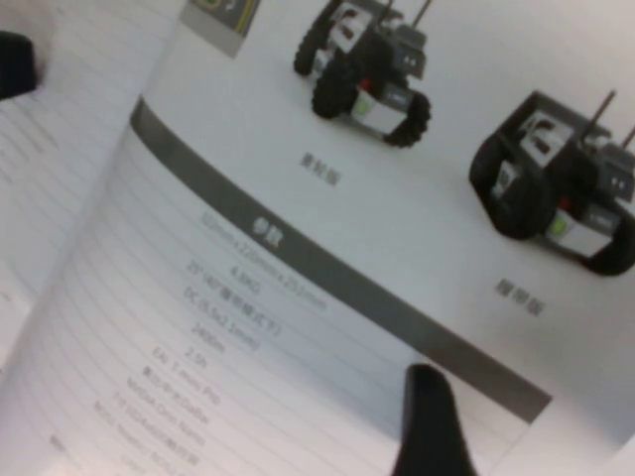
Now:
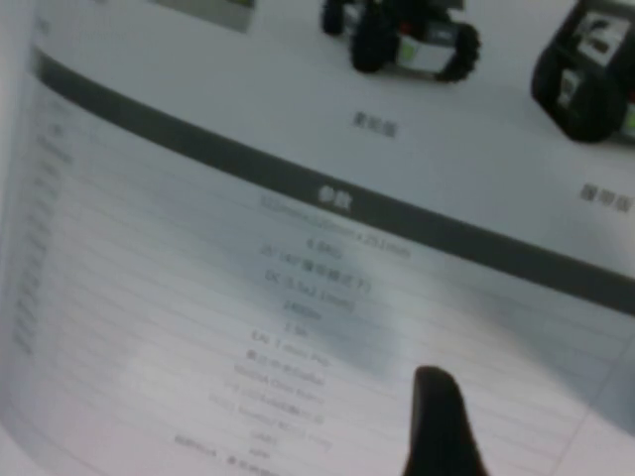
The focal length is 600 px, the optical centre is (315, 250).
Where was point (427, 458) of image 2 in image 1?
on the gripper
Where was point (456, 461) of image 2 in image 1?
on the gripper
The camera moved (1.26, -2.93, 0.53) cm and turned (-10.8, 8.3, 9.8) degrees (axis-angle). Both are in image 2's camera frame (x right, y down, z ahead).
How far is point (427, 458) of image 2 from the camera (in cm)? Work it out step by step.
Match in image 1: it moves with the camera, so can't triangulate
Estimated depth ≈ 8.5 cm
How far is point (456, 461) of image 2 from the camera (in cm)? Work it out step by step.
Match in image 1: it moves with the camera, so can't triangulate
Estimated depth ≈ 8.4 cm
